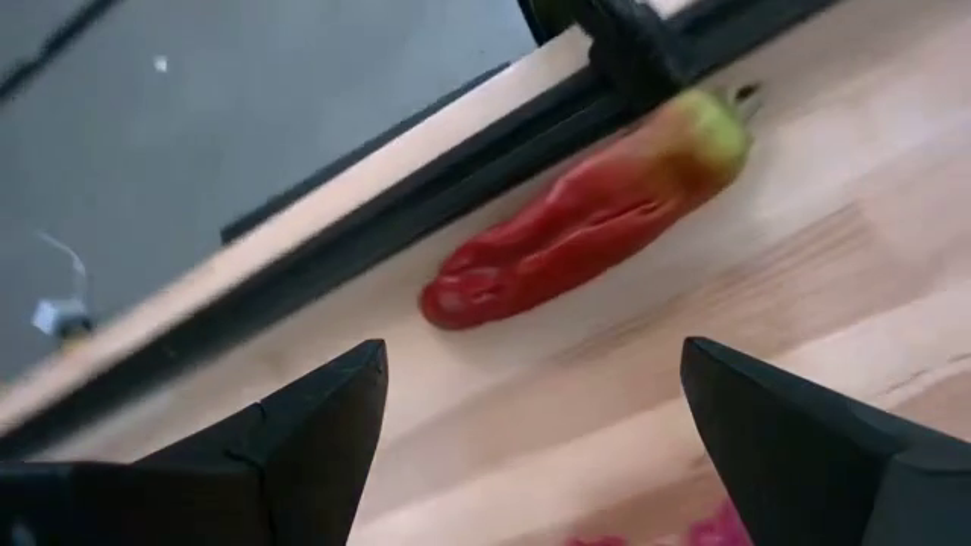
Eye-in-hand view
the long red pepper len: 124 millimetres
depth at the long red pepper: 160 millimetres
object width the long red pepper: 35 millimetres
